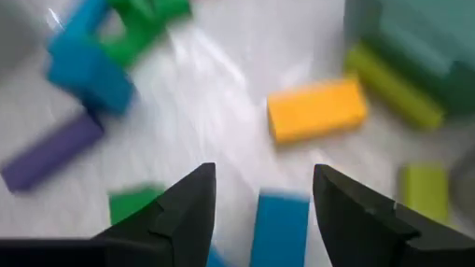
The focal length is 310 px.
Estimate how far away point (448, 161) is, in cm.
20.3
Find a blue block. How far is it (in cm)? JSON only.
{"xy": [277, 235], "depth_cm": 17.4}
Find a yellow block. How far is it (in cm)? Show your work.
Location: (319, 109)
Edge pixels: (269, 121), (366, 98)
Size in pixels = √((366 − 269)² + (121 − 98)²) = 100 px
True size ≈ 6.3 cm
Depth = focal length × true size / size in pixels = 310 × 6.3 / 100 = 19.5 cm
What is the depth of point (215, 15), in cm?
26.8
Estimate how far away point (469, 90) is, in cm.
18.0
